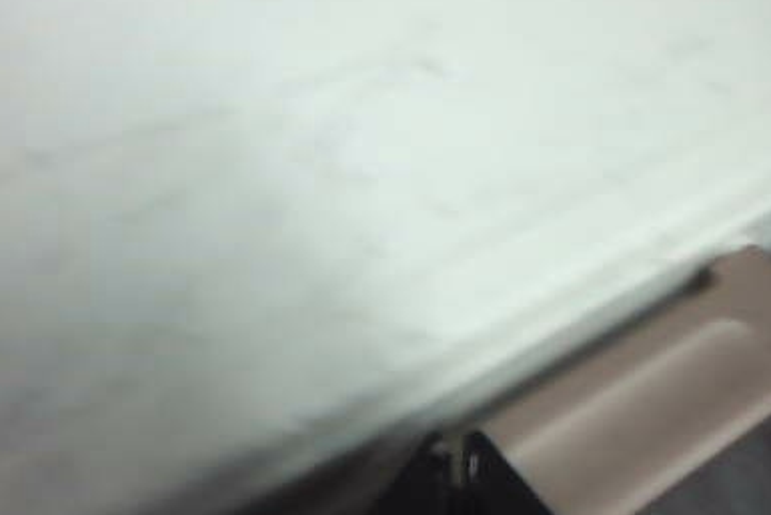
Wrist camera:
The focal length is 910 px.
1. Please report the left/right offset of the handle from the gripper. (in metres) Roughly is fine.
0.04 m right
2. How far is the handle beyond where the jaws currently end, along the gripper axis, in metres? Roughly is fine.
0.01 m
